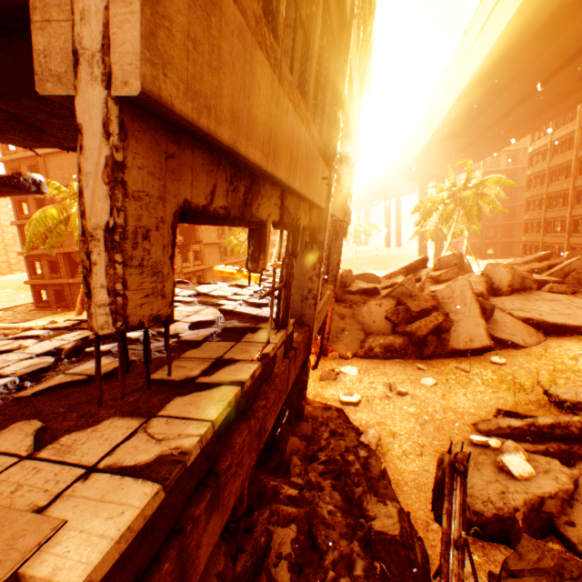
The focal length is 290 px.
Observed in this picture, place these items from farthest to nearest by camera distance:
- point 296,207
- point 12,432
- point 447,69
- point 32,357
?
1. point 447,69
2. point 32,357
3. point 296,207
4. point 12,432

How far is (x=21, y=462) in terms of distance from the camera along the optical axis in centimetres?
192

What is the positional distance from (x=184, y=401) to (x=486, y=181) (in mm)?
34502

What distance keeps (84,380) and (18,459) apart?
126 centimetres

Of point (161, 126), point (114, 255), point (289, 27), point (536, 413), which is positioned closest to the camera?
point (114, 255)

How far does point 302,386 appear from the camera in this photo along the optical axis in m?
6.37

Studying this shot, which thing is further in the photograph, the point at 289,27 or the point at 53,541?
the point at 289,27

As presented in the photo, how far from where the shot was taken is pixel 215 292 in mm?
7883

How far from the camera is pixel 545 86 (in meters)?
22.6

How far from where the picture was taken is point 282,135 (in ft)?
8.11

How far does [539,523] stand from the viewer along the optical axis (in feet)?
13.9

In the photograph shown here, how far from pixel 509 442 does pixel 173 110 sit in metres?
6.76

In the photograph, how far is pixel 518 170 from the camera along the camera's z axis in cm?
5028

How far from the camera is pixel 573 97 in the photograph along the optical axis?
24938 mm

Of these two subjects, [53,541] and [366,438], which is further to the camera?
[366,438]

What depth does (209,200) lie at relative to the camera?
1.69 m

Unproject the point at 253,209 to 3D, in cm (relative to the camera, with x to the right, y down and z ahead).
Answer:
(-31, -67, 241)

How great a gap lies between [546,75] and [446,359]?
79.3 ft

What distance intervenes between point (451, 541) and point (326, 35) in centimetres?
668

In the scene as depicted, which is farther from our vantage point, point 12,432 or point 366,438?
point 366,438

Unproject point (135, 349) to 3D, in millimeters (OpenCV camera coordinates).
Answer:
(-2198, 827, 4102)

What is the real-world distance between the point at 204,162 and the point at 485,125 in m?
39.0

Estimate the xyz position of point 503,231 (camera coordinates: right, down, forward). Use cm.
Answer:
(4109, -1153, 5631)
